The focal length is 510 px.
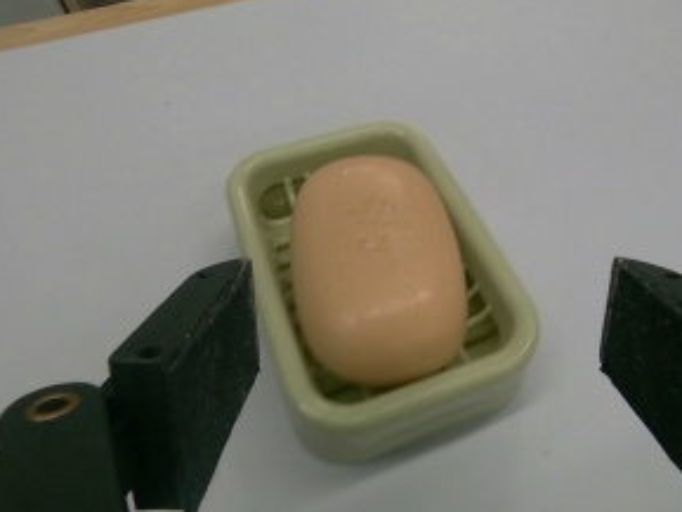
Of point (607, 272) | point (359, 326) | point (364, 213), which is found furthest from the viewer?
point (607, 272)

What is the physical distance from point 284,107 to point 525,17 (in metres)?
0.171

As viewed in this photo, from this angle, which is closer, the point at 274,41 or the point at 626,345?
the point at 626,345

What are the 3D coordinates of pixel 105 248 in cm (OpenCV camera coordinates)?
(-10.1, -0.3, 22.8)

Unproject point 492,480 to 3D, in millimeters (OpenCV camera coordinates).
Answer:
(49, 73, 162)

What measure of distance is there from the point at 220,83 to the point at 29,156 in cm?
10.3

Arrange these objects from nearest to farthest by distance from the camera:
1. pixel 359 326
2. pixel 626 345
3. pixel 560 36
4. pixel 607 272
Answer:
pixel 626 345
pixel 359 326
pixel 607 272
pixel 560 36

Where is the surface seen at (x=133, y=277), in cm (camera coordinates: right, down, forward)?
(-8.5, 0.9, 21.8)

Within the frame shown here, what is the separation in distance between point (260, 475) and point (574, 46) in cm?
29.2

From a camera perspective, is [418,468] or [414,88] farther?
[414,88]

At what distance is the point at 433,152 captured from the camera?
208mm

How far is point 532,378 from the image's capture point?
0.594ft

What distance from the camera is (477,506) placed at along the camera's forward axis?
0.157m

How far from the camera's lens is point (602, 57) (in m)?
0.293

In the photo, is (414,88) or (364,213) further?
(414,88)

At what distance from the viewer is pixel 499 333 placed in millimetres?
169

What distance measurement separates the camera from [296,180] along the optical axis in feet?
0.716

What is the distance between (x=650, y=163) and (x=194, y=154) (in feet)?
0.738

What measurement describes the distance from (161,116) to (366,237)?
0.166 m

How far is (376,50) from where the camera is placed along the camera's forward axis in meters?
0.306

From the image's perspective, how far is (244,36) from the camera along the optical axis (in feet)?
1.052

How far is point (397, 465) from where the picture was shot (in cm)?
16.6

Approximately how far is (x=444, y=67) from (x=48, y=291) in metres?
0.231
